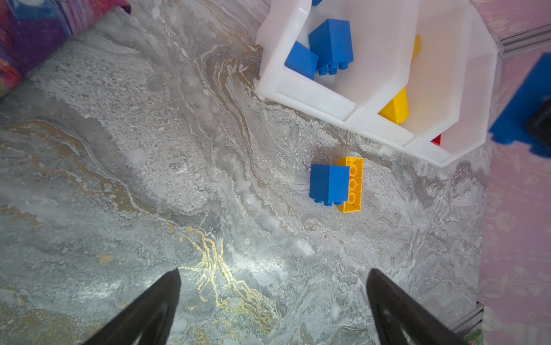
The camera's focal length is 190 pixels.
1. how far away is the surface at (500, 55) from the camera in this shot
0.557 m
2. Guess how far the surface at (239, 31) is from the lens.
0.184 m
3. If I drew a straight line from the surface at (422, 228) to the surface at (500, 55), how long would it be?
0.581 m
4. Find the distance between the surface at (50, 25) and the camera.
0.111 m
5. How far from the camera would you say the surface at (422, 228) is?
0.379 m
